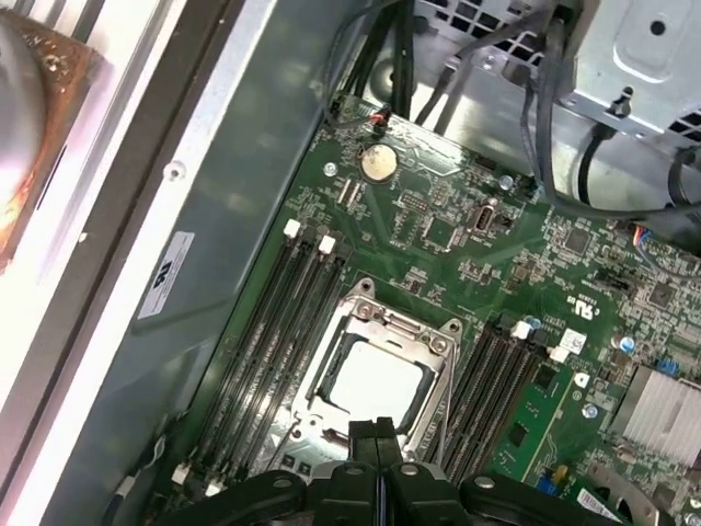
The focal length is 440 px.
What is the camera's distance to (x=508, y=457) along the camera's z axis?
23.1cm

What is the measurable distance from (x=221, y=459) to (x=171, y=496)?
0.129 ft

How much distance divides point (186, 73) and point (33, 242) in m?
0.24

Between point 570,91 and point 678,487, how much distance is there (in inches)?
9.33

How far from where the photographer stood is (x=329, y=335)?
0.25 metres

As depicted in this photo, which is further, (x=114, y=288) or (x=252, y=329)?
(x=252, y=329)

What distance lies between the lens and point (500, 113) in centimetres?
26.2

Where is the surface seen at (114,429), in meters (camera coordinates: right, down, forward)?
(-0.084, 0.058, 0.155)

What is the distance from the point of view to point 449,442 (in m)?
0.25

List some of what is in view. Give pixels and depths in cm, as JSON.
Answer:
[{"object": "seated cpu", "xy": [371, 382], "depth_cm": 24.1}, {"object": "cpu cover", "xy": [397, 327], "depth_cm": 24.3}]

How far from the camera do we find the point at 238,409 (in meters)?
0.25

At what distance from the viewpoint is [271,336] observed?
0.811 feet

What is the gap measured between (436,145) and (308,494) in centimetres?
19.9

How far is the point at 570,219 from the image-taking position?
0.25 meters

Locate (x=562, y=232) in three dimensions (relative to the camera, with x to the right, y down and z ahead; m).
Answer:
(0.123, -0.020, 0.249)

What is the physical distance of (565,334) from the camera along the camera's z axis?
249 mm

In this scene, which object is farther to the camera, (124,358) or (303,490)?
(124,358)

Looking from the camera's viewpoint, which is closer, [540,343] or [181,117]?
[181,117]
